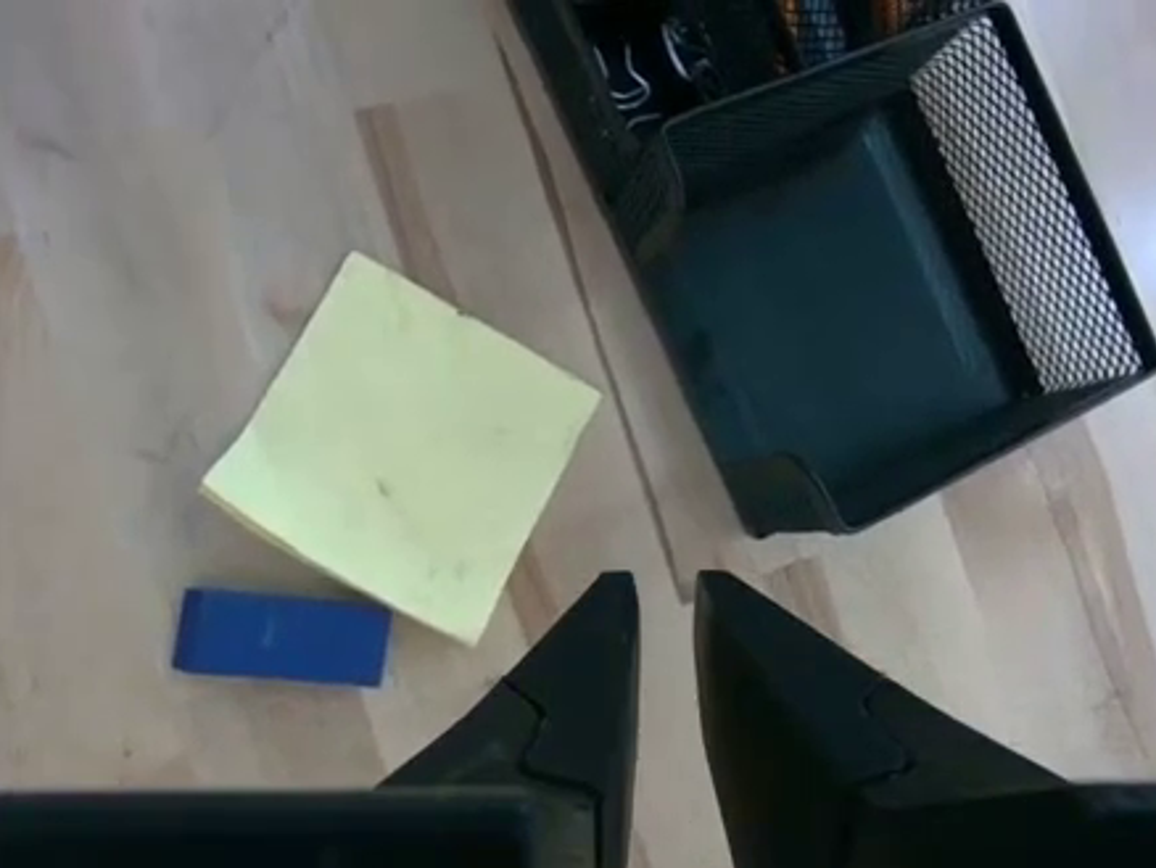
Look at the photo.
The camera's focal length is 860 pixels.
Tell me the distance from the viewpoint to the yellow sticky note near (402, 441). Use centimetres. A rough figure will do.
22 centimetres
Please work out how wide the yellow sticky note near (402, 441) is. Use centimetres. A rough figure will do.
8 centimetres
